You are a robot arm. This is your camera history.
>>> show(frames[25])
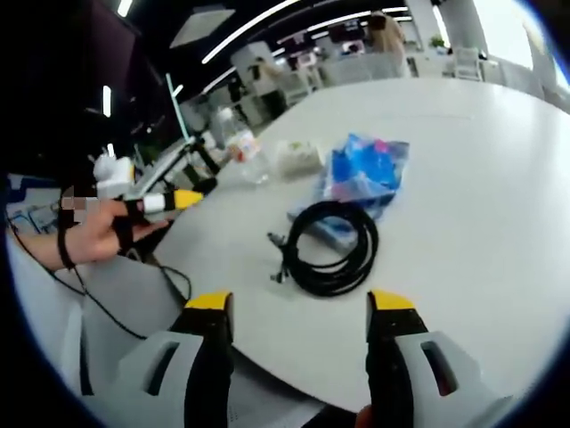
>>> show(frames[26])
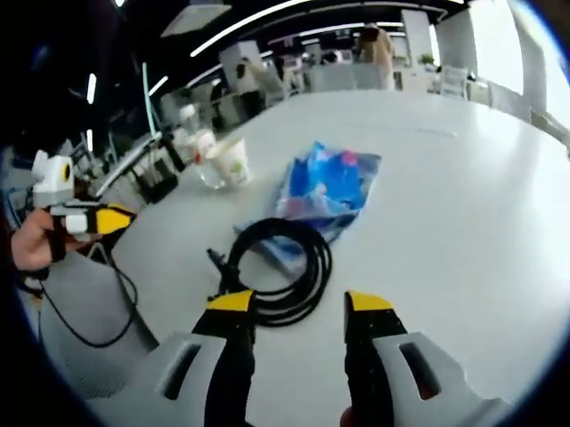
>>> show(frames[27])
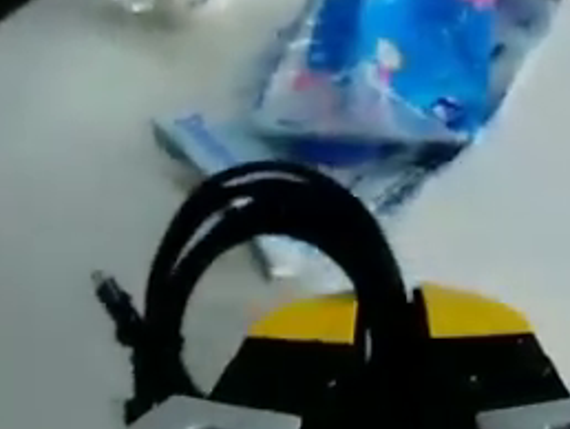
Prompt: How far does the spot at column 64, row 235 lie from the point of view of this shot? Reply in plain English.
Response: In camera coordinates, the spot at column 64, row 235 has a depth of 23.2 centimetres.

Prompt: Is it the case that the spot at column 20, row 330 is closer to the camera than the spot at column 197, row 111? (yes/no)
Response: yes

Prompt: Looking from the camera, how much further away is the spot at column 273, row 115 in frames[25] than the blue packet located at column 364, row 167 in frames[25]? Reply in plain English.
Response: The depth of the spot at column 273, row 115 in frames[25] exceeds that of the blue packet located at column 364, row 167 in frames[25] by 302.9 centimetres.

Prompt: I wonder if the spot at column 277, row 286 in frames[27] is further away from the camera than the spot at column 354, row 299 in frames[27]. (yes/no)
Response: yes

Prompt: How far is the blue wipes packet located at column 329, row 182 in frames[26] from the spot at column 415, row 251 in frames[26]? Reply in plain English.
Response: Going straight from the blue wipes packet located at column 329, row 182 in frames[26] to the spot at column 415, row 251 in frames[26] covers 14.0 centimetres.

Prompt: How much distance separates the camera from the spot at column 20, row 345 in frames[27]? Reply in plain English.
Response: The scene depth at the spot at column 20, row 345 in frames[27] is 20.1 centimetres.

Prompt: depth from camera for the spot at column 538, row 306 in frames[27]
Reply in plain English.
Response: Looking through the camera, the spot at column 538, row 306 in frames[27] is about 15.8 centimetres away.

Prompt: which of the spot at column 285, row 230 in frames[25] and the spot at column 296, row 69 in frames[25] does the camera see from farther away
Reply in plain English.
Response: Between the spot at column 285, row 230 in frames[25] and the spot at column 296, row 69 in frames[25], the more distant from the lens is the spot at column 296, row 69 in frames[25].

